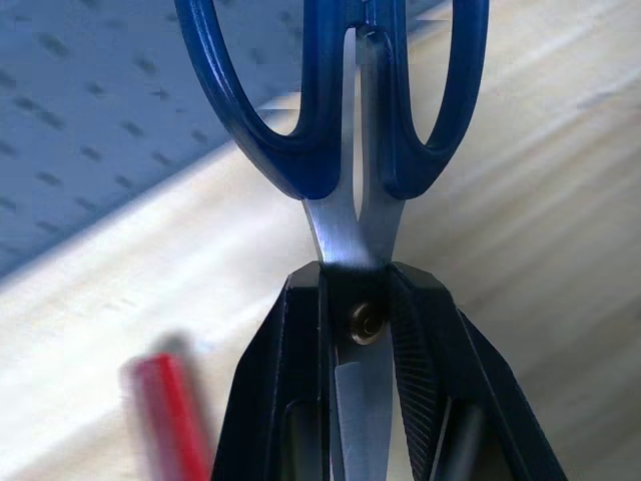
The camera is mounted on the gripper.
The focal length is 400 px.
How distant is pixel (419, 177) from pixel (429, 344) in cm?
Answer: 4.2 cm.
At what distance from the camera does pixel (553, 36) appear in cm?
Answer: 22.2 cm.
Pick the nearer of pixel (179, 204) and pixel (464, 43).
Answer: Pixel (464, 43).
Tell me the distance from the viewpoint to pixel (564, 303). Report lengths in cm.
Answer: 16.1 cm.
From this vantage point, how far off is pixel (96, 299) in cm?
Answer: 21.6 cm.
